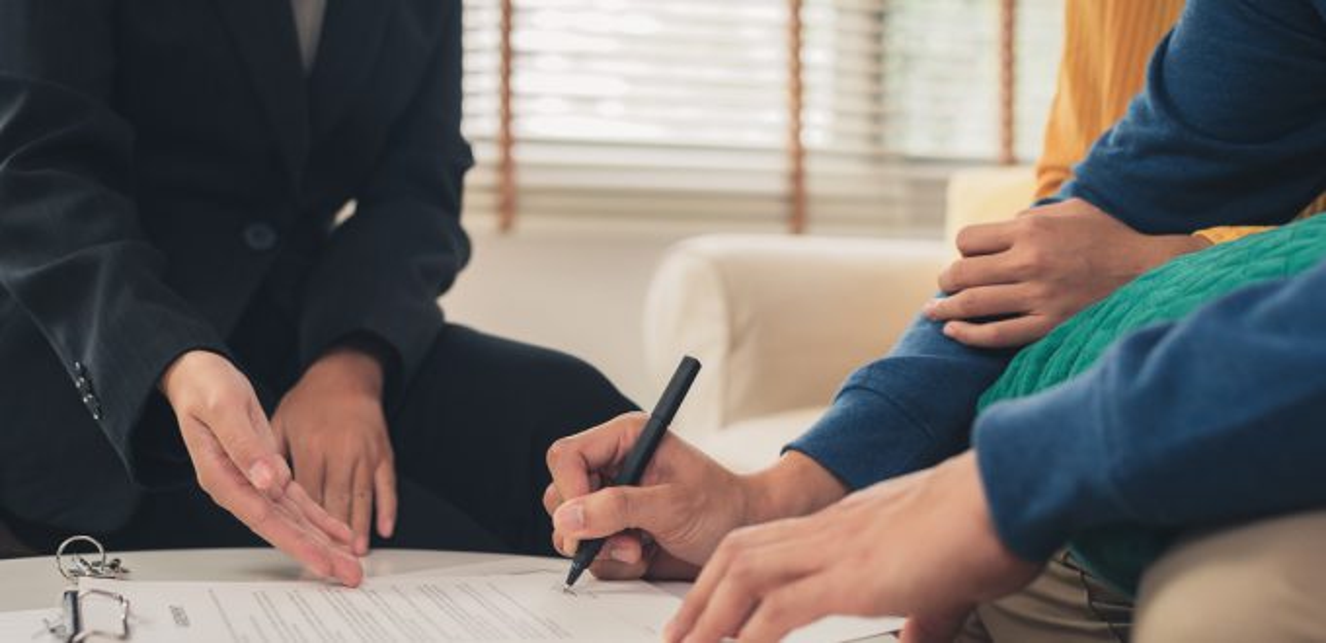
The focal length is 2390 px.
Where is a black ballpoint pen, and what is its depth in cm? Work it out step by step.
Position in the image: (642, 453)
Opposite edges: (568, 587), (693, 357)
Size in pixels = sqrt((693 - 568)**2 + (587 - 357)**2) = 262 px
Actual size ~ 13.5 cm
Depth = focal length * actual size / size in pixels = 2390 * 13.5 / 262 = 123.1 cm
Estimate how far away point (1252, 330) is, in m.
0.93
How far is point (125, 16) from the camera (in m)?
1.50
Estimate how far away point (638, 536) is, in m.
1.24
